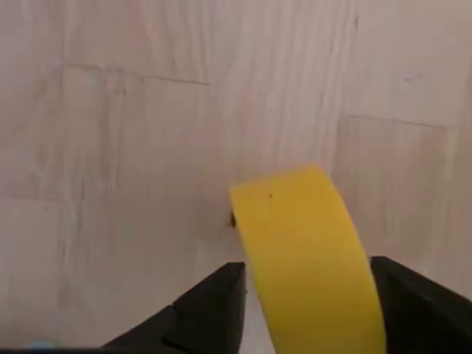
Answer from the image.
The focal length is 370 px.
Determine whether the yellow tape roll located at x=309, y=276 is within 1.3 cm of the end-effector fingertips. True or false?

false

